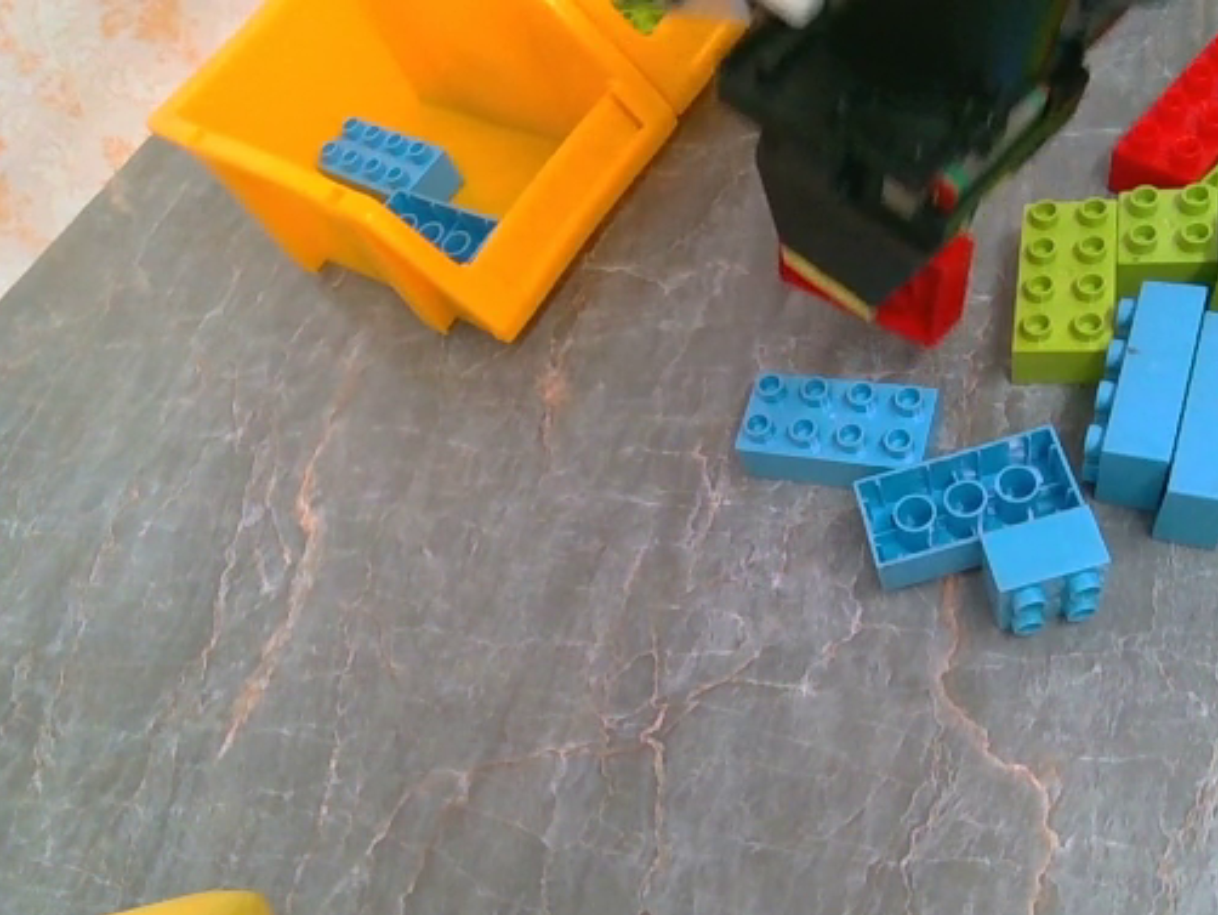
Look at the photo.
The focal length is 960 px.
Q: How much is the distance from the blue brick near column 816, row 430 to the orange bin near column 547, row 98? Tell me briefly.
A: 0.216 m or so.
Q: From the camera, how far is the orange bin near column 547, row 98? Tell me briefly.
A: Depth: 0.412 m.
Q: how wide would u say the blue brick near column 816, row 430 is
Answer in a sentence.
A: I'd put it at 0.037 m.
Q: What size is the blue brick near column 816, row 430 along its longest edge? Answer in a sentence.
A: It measures roughly 0.064 m.
